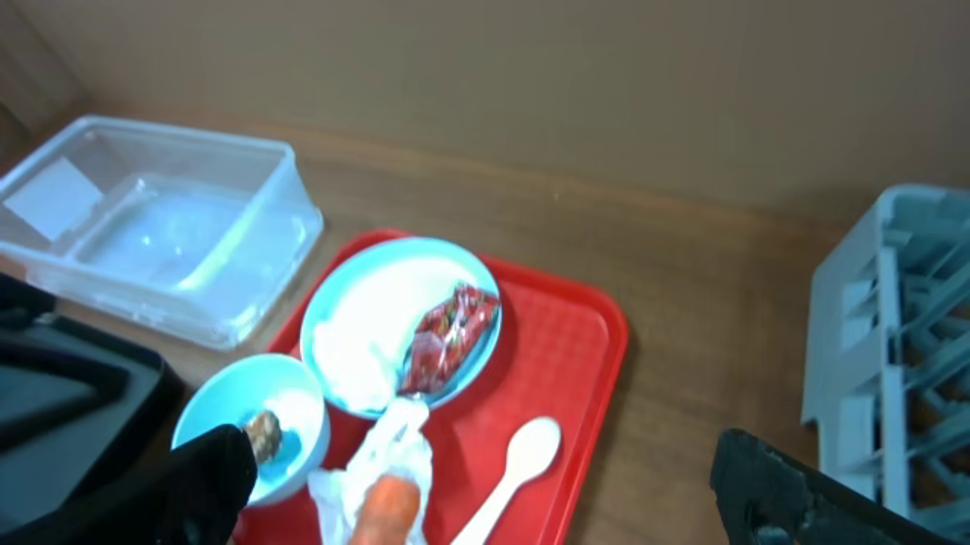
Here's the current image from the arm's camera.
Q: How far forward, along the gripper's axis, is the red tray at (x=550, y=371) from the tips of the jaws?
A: ~27.0 cm
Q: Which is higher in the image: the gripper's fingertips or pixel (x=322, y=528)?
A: the gripper's fingertips
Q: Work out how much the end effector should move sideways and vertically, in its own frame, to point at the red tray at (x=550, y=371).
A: 5.8 cm right / 17.8 cm down
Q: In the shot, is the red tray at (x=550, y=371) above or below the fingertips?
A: above
